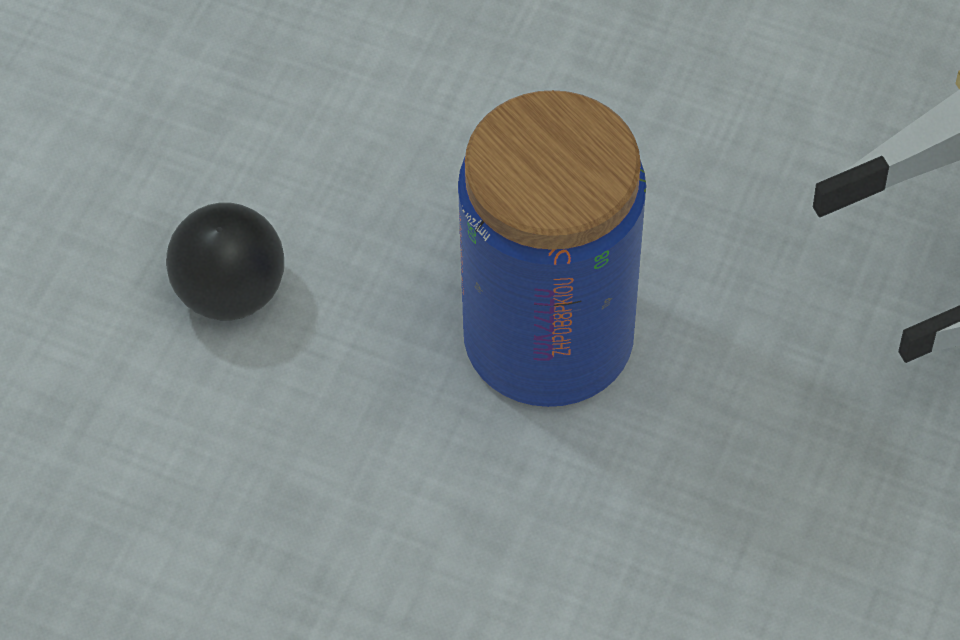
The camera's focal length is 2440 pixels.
- I want to know how far pixel (550, 225) is from the jar at (550, 246). Tell me briefly.
- The distance separating pixel (550, 225) and the jar at (550, 246) is roughly 0.4 in.
- Compute the depth of pixel (550, 225) in camera coordinates. Tell me briefly.
- In camera coordinates, pixel (550, 225) has a depth of 40.7 in.
- The jar at (550, 246) closer than 81 in to the lens? Reply YES or NO.
- YES
- Quick one: depth of the ball at (225, 261)? Tell me briefly.
- The ball at (225, 261) sits 45.1 in from the camera.
- How far is the ball at (225, 261) from pixel (921, 331)? Tell me briefly.
- A straight line from the ball at (225, 261) to pixel (921, 331) would be 13.5 in long.
- Okay, pixel (138, 367) versus pixel (906, 334): which one's closer to the camera? Tell me briefly.
- Of the two, pixel (138, 367) and pixel (906, 334), the one nearest the camera is pixel (906, 334).
- please estimate depth for pixel (244, 269)
Tell me briefly.
- The estimated depth of pixel (244, 269) from the camera is 45.3 in.
